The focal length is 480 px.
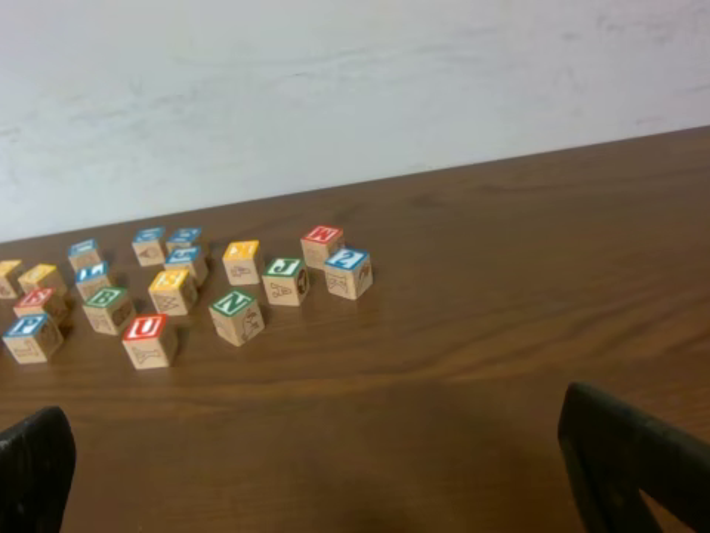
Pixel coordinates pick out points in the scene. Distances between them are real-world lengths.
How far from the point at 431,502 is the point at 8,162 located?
622mm

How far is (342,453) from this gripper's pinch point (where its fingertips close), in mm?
203

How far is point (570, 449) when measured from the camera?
0.317 feet

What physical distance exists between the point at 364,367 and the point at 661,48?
50.9 centimetres

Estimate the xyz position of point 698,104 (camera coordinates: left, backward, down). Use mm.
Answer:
(-402, -607, -191)

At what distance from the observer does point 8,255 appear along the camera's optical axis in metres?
0.578

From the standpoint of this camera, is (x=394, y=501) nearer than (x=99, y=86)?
Yes

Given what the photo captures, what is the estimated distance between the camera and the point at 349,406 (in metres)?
0.313

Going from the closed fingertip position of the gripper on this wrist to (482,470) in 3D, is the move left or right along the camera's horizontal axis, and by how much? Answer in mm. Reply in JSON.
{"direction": "right", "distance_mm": 79}

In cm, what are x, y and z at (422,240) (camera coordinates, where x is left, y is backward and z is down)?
(-6.4, -47.6, -2.5)

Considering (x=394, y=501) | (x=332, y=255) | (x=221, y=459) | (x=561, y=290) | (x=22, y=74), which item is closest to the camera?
(x=394, y=501)

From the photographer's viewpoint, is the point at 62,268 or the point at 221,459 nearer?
the point at 221,459

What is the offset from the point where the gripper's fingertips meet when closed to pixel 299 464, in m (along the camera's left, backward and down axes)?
(0.022, -0.185, 0.081)

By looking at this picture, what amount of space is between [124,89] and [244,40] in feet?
0.499

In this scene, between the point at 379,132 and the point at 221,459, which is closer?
the point at 221,459

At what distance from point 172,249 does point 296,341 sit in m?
0.196

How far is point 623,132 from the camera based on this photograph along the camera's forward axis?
0.616 metres

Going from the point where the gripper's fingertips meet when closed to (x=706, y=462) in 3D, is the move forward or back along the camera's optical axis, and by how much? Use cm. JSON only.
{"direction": "back", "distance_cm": 2.5}

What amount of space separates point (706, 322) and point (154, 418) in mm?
377

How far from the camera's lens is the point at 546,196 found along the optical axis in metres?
0.521

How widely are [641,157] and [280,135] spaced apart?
16.20 inches

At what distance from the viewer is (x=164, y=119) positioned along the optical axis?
55.2 centimetres

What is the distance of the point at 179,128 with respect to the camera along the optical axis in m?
0.559

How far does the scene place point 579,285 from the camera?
1.280 feet

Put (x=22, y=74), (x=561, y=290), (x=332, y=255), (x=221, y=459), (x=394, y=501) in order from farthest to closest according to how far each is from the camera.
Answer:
(x=22, y=74), (x=332, y=255), (x=561, y=290), (x=221, y=459), (x=394, y=501)

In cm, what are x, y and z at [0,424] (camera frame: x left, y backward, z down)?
(26.5, -33.0, 11.8)

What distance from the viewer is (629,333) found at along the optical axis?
34.1 cm
